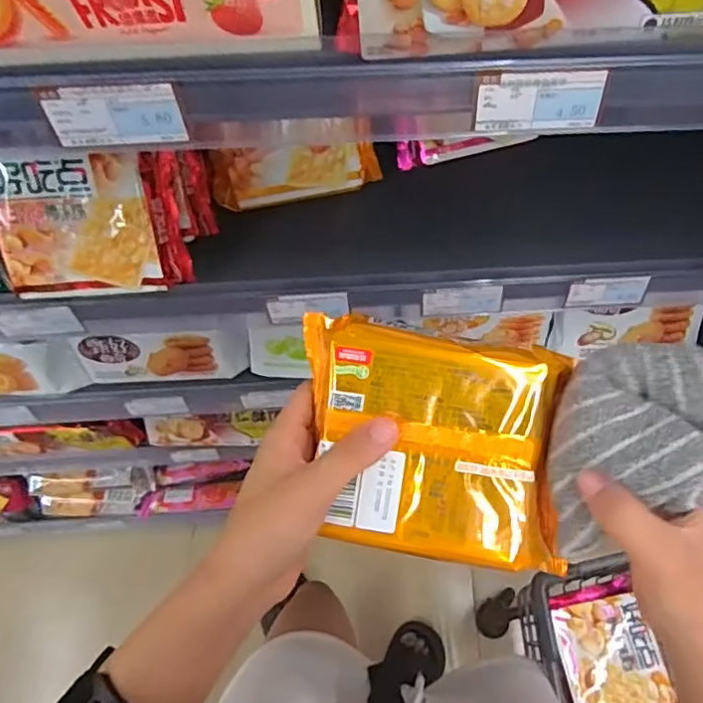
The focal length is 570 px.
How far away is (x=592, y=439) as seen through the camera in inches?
9.67

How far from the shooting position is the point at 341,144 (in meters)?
0.530

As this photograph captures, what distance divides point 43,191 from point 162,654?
36.1cm

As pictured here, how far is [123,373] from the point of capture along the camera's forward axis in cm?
71.6

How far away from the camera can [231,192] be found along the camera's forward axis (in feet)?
1.807

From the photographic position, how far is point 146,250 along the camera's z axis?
49.0 centimetres

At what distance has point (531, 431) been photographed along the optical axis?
0.278m

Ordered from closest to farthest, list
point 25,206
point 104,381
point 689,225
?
point 25,206 → point 689,225 → point 104,381

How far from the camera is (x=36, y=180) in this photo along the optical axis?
0.465 metres

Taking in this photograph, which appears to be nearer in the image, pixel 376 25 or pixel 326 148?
pixel 376 25

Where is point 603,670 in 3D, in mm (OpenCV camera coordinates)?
(289, 364, 627)

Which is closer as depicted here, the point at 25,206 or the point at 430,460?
the point at 430,460

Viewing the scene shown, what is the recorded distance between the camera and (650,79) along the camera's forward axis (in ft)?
1.058

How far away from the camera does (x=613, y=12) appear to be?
0.296m

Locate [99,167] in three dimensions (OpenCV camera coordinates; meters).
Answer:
(-0.191, -0.142, 0.462)

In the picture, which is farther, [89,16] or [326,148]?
[326,148]

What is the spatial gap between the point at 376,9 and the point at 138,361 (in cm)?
51.4

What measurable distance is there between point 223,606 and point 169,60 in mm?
284

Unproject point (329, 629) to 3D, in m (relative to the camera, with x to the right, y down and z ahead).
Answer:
(-0.025, 0.361, 0.749)

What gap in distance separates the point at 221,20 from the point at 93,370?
0.505 m

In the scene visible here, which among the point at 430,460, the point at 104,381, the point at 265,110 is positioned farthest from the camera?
the point at 104,381

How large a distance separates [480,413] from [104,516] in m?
1.028

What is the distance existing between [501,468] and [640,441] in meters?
0.069
